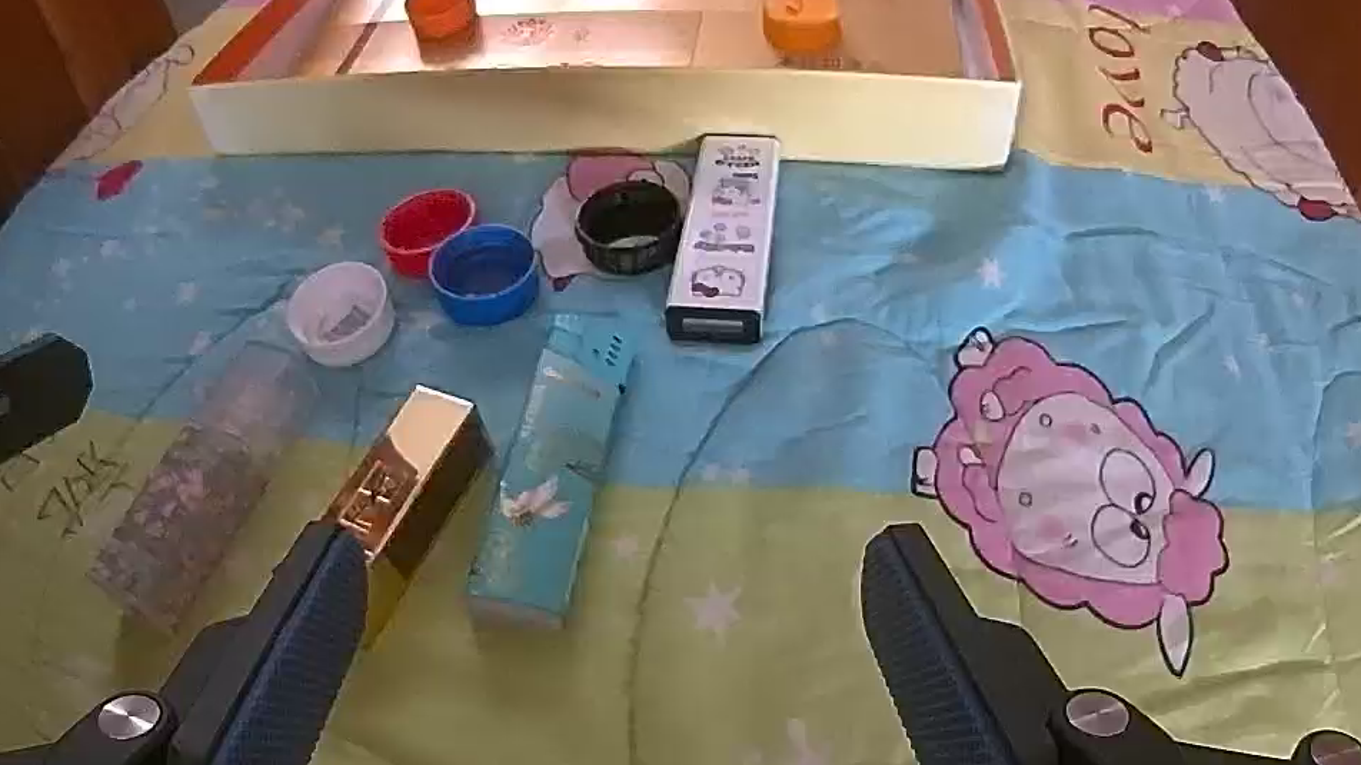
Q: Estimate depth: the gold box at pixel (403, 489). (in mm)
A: 187 mm.
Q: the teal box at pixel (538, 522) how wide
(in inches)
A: 0.8 in.
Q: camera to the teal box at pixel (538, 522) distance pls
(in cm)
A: 18.4 cm.
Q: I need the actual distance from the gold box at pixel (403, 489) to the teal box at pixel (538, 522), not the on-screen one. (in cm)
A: 3.1 cm.
